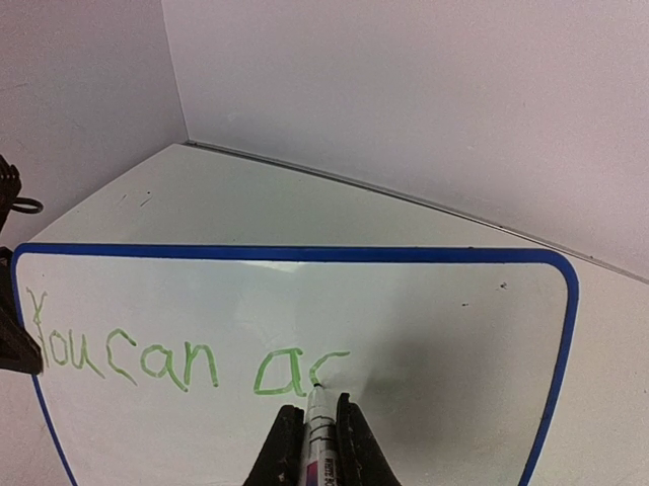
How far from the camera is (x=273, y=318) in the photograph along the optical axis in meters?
0.14

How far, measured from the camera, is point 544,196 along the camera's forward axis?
1.343 ft

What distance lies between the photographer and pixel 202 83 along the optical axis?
0.63 meters

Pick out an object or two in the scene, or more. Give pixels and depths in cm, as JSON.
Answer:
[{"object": "marker", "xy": [319, 440], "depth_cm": 7.4}, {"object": "whiteboard", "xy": [426, 323], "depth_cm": 12.8}]

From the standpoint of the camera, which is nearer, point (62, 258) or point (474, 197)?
point (62, 258)

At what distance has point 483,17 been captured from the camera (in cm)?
32.2

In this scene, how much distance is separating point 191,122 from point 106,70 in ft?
0.77

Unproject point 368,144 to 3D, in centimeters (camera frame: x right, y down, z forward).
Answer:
(8.0, -15.4, 52.6)

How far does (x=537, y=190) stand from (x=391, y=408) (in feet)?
1.36

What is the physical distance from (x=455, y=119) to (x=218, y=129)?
47.9 centimetres

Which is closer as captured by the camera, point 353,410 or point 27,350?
point 353,410

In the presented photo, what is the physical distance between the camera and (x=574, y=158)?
0.36 metres

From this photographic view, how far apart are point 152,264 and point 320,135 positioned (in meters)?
0.47

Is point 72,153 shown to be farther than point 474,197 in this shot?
Yes

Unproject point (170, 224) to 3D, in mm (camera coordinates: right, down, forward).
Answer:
(-218, -28, 490)

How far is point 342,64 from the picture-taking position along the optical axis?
1.523 feet

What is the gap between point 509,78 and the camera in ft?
1.15

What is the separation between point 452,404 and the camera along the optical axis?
0.13 meters
